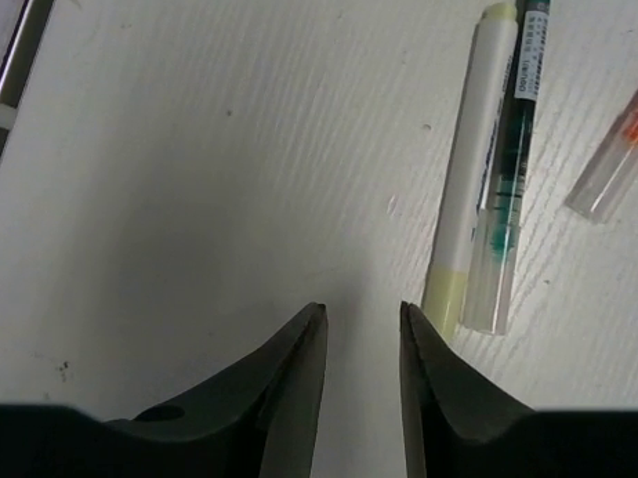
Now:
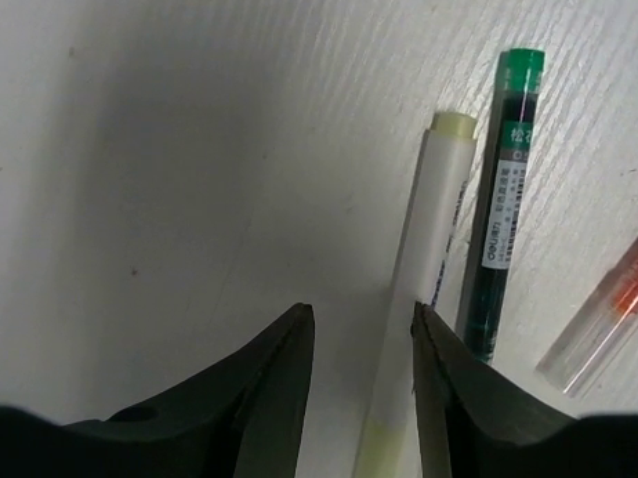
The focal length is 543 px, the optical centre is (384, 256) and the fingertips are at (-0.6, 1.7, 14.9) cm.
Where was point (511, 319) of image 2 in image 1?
[540, 156]
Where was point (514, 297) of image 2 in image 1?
[542, 136]
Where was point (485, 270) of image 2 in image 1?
[517, 100]
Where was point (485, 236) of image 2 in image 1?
[517, 72]
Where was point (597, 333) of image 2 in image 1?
[613, 161]
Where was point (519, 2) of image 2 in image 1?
out of view
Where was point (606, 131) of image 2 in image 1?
[608, 0]
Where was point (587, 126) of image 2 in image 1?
out of view
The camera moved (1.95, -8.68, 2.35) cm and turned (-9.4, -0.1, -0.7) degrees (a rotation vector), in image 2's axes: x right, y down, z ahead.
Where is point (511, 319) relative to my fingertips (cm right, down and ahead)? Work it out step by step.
Same point in image 1: (540, 156)
Lens distortion: small
With the camera's turn undone = (540, 156) rotated by (9.4, 0.1, 0.7) degrees = (550, 62)
Disparity in y = 62 - 319 = -257 px
Pixels from centre = 62 - 256 = -194 px
Depth = (focal length * move down - pixels from centre * move ahead) / disparity = (543 * (-8.68) - (-194) * 2.35) / (-257) = (-4713.24 - (-455.9)) / (-257) = -4257.34 / (-257) = 16.6 cm
Right of the camera = (x - centre x) * depth / focal length = (511 - 384) * 16.6 / 543 = 3.9 cm
Down from the camera = (y - centre y) * depth / focal length = (319 - 256) * 16.6 / 543 = 1.9 cm
From the fingertips = (right, down, depth) - fingertips = (3.9, 1.9, 16.6) - (-0.6, 1.7, 14.9) = (4.5, 0.2, 1.7) cm
If I closed now, would that point be between the fingertips? maybe
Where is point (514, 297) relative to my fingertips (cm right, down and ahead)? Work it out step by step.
Same point in image 1: (542, 136)
Lens distortion: small
With the camera's turn undone = (542, 136) rotated by (9.4, 0.1, 0.7) degrees = (553, 40)
Disparity in y = 40 - 297 = -257 px
Pixels from centre = 40 - 256 = -216 px
Depth = (focal length * move down - pixels from centre * move ahead) / disparity = (543 * (-8.68) - (-216) * 2.35) / (-257) = (-4713.24 - (-507.6)) / (-257) = -4205.64 / (-257) = 16.4 cm
Right of the camera = (x - centre x) * depth / focal length = (514 - 384) * 16.4 / 543 = 3.9 cm
Down from the camera = (y - centre y) * depth / focal length = (297 - 256) * 16.4 / 543 = 1.2 cm
From the fingertips = (right, down, depth) - fingertips = (3.9, 1.2, 16.4) - (-0.6, 1.7, 14.9) = (4.5, -0.5, 1.5) cm
If I closed now, would that point be between the fingertips? maybe
